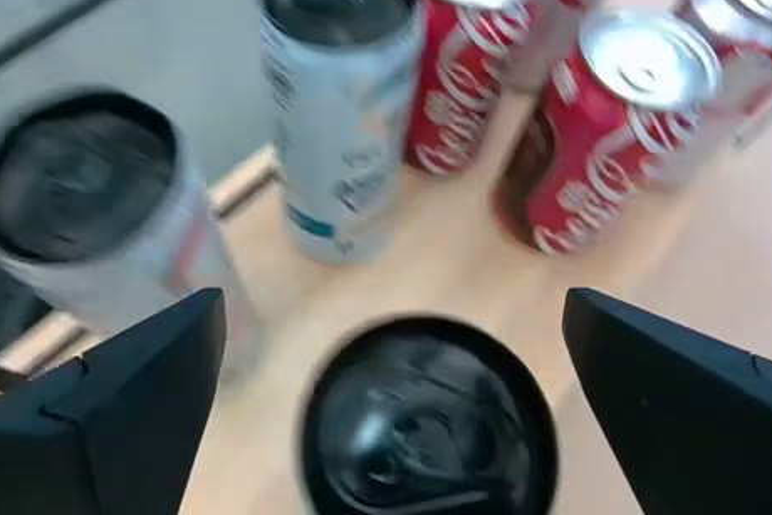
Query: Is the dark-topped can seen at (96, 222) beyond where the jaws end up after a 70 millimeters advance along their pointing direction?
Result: No
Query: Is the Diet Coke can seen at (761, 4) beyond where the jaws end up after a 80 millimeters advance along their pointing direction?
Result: Yes
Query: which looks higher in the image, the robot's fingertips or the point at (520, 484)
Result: The robot's fingertips
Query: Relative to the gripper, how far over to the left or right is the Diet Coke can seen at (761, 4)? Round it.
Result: 17 centimeters to the right
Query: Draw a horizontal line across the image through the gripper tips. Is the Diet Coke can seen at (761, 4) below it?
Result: No
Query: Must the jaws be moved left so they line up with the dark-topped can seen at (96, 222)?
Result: Yes
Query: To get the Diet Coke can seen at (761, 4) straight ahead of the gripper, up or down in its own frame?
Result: Up
